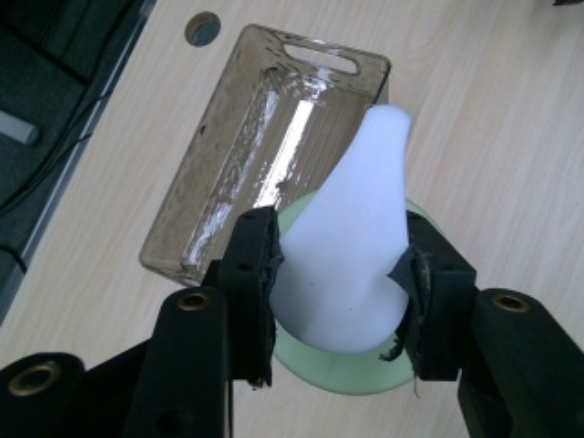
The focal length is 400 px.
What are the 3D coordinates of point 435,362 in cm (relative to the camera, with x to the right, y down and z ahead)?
(3.0, 3.0, 8.3)

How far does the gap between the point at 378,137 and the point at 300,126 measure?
348mm

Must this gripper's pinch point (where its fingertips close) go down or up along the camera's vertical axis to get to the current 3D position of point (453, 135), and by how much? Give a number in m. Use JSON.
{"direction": "up", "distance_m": 0.092}

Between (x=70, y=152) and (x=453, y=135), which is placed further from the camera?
(x=70, y=152)

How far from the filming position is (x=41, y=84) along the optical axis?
4.392 ft

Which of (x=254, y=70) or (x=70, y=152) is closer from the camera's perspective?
(x=254, y=70)

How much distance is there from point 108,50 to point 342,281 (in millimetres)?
1462

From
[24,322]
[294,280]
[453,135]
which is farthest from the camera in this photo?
[24,322]

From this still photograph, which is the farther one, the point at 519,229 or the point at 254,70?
the point at 254,70

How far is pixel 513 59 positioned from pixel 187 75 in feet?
1.207

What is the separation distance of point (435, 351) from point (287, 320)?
0.122 feet

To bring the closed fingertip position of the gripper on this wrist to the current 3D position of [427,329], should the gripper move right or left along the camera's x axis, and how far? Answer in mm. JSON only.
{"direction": "right", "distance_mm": 18}

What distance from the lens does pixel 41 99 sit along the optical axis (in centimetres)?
133.0

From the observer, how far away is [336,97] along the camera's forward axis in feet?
1.438

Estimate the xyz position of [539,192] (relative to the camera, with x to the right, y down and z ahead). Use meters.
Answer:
(0.236, -0.025, 0.374)

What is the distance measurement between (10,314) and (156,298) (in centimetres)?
20.4

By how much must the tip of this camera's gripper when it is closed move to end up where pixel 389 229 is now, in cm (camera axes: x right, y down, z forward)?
(1.3, -0.5, -1.9)

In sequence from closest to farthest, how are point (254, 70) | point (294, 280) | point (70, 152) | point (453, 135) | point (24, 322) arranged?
point (294, 280) → point (453, 135) → point (254, 70) → point (24, 322) → point (70, 152)

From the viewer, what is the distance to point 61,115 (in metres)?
1.299

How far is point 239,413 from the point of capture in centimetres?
40.6

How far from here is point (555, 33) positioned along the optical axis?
39.7 centimetres

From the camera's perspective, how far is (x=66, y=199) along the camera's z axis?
1.644ft

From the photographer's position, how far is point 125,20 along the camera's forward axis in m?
1.298

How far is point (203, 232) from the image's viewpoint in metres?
0.448

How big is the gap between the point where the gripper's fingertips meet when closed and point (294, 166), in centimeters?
32.9

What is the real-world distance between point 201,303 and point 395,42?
437 millimetres

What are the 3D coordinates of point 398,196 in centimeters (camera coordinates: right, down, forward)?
(2.6, -0.6, 9.7)
